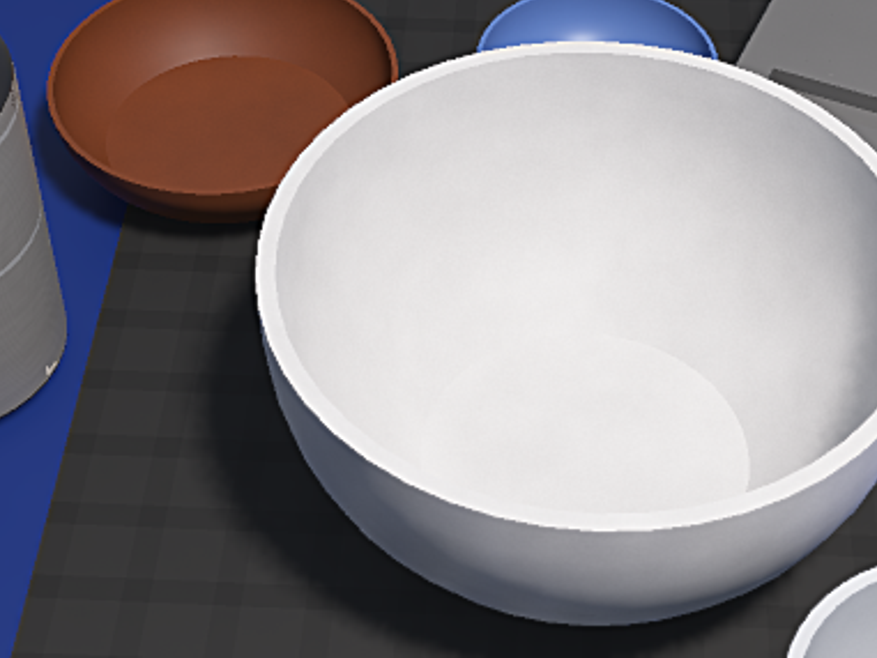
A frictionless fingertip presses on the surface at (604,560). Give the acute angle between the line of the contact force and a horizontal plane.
Approx. 3°.
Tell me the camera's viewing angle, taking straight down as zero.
Approx. 43°.
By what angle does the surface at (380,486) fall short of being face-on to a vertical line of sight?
Approx. 89°.
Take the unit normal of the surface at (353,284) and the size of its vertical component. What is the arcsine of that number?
Approx. 25°.
